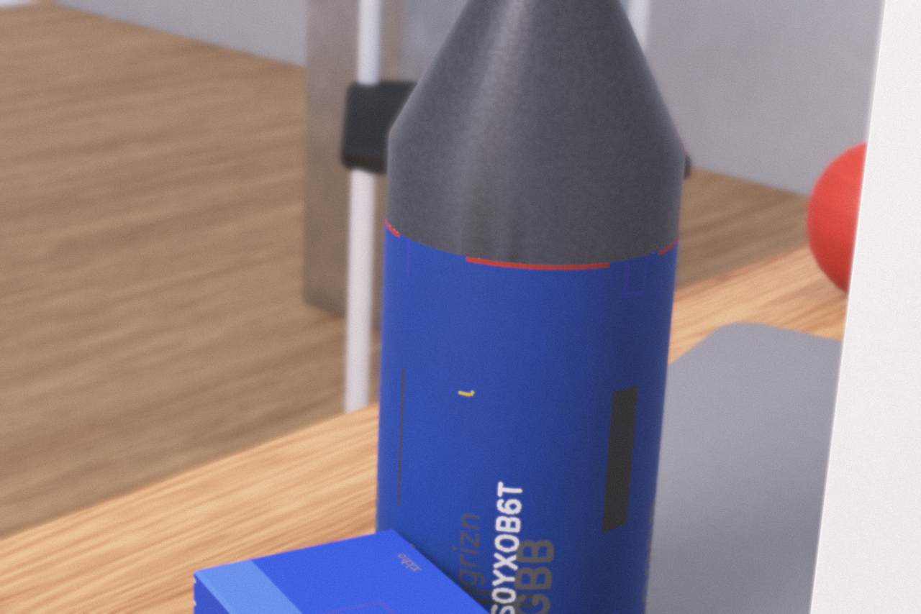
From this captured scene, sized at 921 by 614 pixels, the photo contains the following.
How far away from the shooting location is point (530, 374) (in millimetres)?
355

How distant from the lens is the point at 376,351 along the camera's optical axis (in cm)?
287.4

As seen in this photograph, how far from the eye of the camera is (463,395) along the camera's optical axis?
1.181ft

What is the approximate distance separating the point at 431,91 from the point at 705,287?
1.052ft

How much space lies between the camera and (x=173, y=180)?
3.763 meters

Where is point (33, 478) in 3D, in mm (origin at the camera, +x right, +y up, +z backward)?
(-557, -224, -2379)

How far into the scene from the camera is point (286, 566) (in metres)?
0.363

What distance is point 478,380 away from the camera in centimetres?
35.8

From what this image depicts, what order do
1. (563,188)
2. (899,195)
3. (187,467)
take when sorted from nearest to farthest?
(899,195) → (563,188) → (187,467)

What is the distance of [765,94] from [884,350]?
3719 mm

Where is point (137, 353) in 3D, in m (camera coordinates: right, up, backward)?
(-0.500, -0.072, -2.822)

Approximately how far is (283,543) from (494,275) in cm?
13.3

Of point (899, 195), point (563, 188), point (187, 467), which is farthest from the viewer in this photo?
point (187, 467)

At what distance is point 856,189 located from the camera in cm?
62.4

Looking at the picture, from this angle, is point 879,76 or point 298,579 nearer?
point 879,76

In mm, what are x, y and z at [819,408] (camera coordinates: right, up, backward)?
(109, -31, -554)

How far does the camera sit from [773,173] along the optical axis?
392.2 cm

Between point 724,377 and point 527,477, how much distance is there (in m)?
0.223

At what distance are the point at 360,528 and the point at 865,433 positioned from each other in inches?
8.97

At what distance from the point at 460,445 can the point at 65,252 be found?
300.1 centimetres

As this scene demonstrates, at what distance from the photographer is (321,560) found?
36.6cm

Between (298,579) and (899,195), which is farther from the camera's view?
(298,579)
